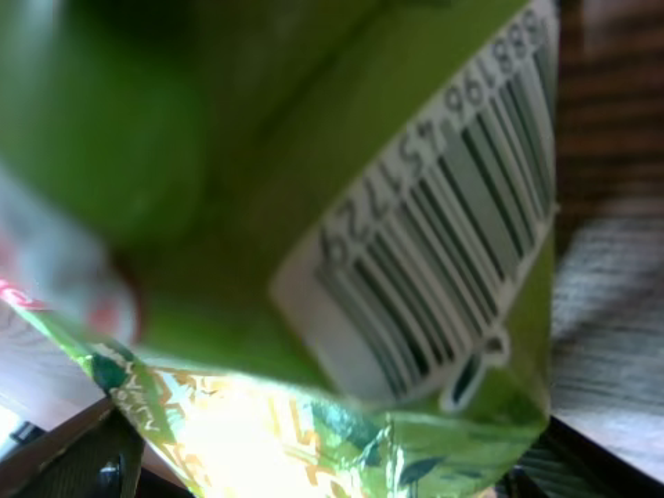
Q: Would you say the point at 598,448 lies more than 4 inches from where the camera is? Write 1 for yes and 0 for no.
A: 0
Q: How far is the point at 581,213 from where the picture was taken?
A: Roughly 2.6 inches.
Q: Distance, the point at 598,448 to the point at 589,209?
A: I get 1.4 inches.
Q: dist the point at 656,60 to the point at 396,62?
A: Straight line: 1.2 inches.
Q: camera to the point at 589,209 distance pls
A: It's 2.5 inches away.
Q: Which is closer: the point at 396,62, the point at 97,461?
A: That's the point at 396,62.
Q: Tell me the distance between the camera and the point at 614,233.
A: 2.6 inches.
